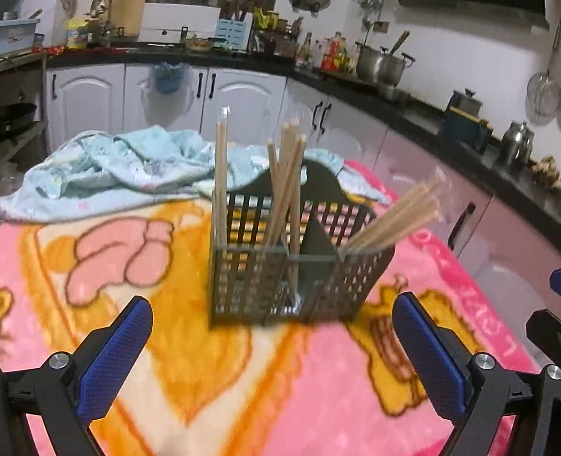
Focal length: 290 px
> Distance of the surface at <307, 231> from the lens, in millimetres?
Roughly 325 millimetres from the viewpoint.
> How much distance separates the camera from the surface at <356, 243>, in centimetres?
Around 29.8 centimetres.
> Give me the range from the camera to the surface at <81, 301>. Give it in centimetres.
About 26.2 centimetres from the camera.
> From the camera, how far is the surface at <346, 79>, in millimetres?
It's roughly 1030 millimetres from the lens.
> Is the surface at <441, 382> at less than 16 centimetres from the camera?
Yes.
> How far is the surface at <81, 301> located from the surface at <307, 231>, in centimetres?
approx 26.6 centimetres
